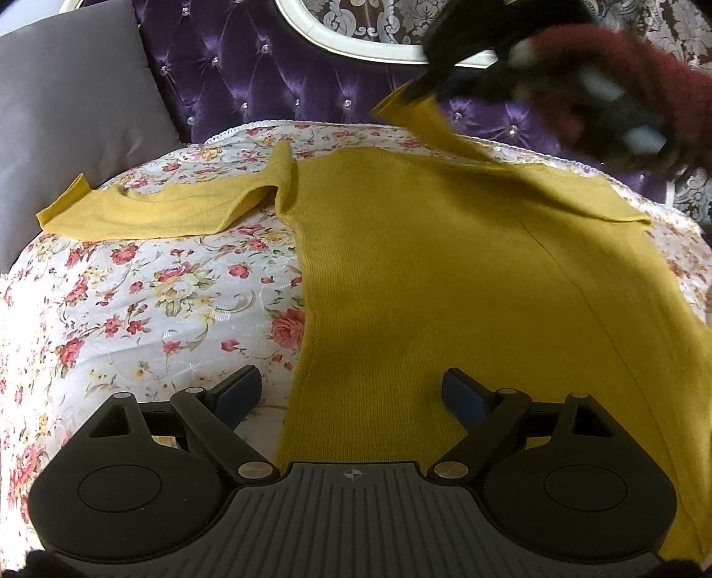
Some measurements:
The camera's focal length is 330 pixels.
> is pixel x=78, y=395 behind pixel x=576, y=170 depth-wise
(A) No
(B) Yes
A
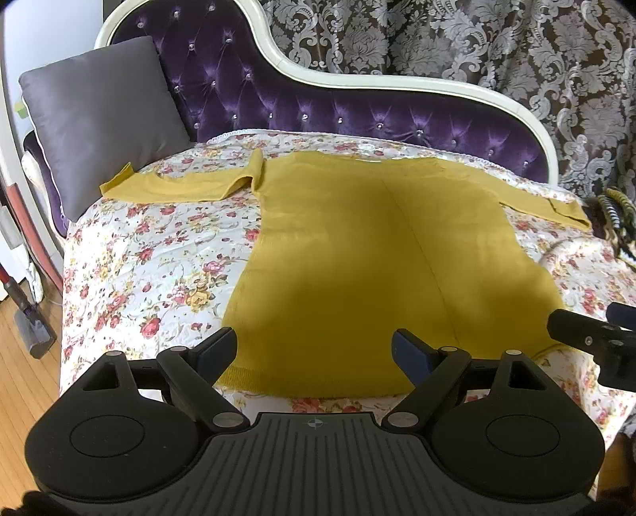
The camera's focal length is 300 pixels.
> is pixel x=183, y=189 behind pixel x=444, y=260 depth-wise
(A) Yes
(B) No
A
